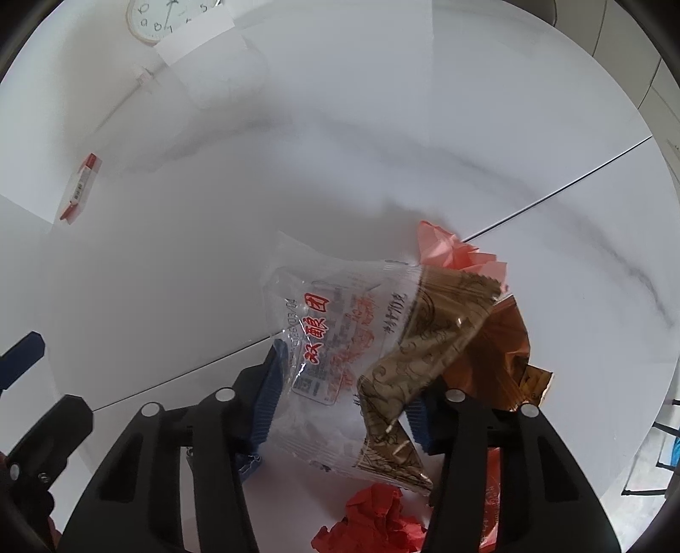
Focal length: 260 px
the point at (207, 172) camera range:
19 centimetres
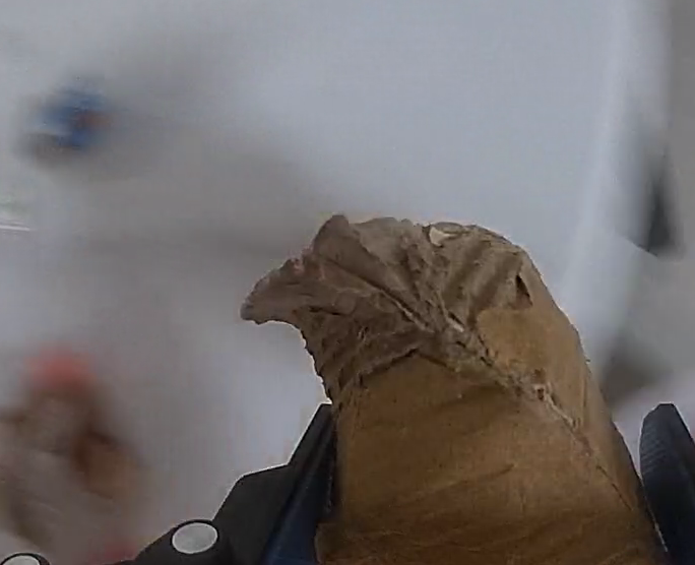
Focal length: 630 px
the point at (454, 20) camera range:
27 centimetres
